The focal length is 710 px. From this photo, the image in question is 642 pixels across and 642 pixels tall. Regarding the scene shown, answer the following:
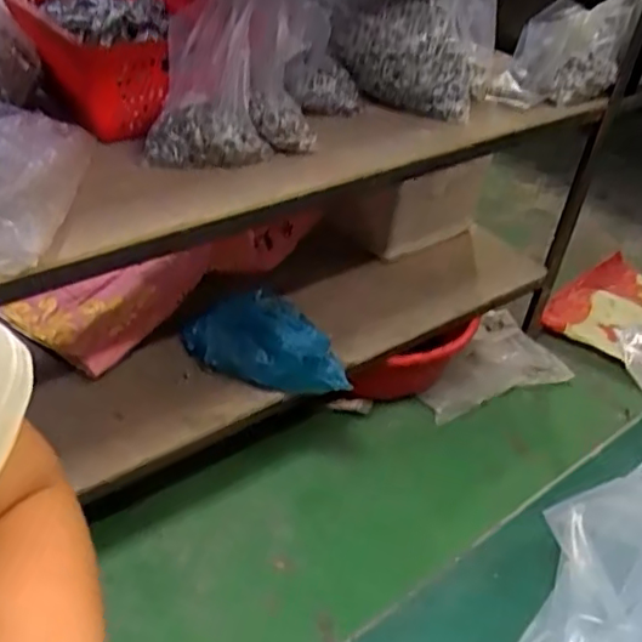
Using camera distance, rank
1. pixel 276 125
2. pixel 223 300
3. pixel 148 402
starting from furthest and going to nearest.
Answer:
pixel 223 300 → pixel 148 402 → pixel 276 125

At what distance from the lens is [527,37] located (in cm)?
122.7

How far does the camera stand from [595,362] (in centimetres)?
161.5

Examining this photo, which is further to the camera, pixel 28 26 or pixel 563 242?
pixel 563 242

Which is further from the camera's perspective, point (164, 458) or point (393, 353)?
point (393, 353)

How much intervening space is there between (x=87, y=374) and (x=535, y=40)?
90.7 centimetres

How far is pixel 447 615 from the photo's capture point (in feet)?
1.158

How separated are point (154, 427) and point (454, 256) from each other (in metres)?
0.738

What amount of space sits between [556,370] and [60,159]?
3.700 feet

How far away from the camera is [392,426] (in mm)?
1411

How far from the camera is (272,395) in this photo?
3.786 feet

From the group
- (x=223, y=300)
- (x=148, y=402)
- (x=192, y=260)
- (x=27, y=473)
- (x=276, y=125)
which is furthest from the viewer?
(x=192, y=260)

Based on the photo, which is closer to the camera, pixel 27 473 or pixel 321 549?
pixel 27 473

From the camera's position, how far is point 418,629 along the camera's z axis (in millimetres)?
348

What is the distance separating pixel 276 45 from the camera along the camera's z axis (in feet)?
2.980

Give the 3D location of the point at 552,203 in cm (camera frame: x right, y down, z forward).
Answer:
(65.0, -32.9, 207.5)

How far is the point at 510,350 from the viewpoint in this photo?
63.26 inches

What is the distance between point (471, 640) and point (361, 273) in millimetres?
975

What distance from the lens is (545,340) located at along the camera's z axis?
1636 mm

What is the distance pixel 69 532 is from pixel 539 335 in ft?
4.741

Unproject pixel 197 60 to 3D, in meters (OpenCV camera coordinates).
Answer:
(-0.181, -0.378, 1.039)

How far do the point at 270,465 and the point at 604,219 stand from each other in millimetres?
1208

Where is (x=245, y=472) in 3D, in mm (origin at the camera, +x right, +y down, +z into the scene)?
(-137, 276, 1278)
